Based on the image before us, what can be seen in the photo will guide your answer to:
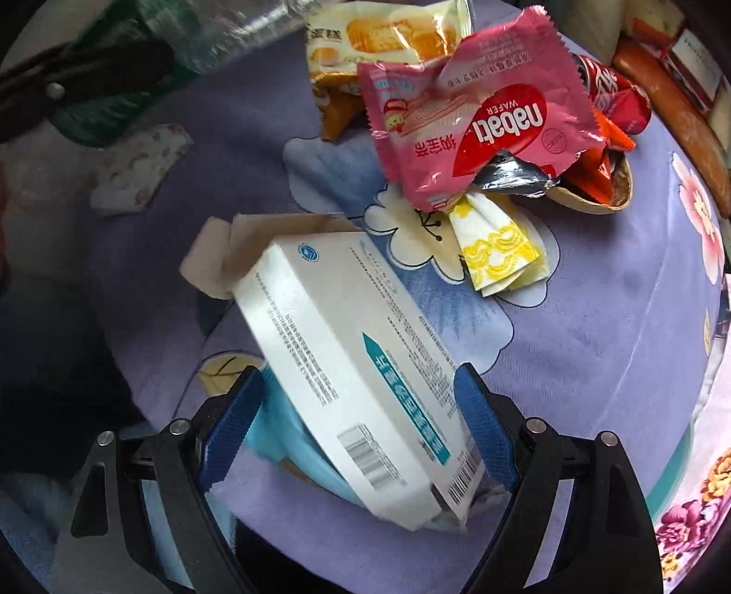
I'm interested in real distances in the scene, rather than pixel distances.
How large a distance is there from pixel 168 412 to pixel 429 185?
0.200m

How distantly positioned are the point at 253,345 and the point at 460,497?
0.398 feet

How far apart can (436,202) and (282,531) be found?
20.8 centimetres

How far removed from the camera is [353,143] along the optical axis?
0.154 metres

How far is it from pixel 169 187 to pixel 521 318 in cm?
24.5

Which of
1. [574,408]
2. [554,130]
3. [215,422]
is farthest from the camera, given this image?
[574,408]

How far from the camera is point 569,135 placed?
0.291 ft

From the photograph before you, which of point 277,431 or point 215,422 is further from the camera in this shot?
point 277,431

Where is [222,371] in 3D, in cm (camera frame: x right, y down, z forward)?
(-7.8, 4.1, 13.9)

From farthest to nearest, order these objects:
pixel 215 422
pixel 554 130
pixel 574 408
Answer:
pixel 574 408 > pixel 554 130 > pixel 215 422

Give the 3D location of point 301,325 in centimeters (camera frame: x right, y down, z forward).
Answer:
(-2.1, 0.9, 9.2)

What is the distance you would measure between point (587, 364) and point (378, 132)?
17.8cm

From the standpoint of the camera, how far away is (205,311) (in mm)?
145

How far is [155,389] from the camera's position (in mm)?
139

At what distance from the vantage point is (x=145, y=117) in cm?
17.3

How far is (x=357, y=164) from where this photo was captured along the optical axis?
15.2 centimetres

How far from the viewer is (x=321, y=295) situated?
0.096m

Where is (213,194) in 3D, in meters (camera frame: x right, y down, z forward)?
(-0.098, -0.066, 0.156)

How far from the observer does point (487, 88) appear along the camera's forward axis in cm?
9.6

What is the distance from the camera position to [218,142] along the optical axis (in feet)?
0.532

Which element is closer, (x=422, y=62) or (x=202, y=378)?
(x=422, y=62)

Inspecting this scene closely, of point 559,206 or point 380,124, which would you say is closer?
point 380,124

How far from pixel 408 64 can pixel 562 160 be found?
8.5 cm
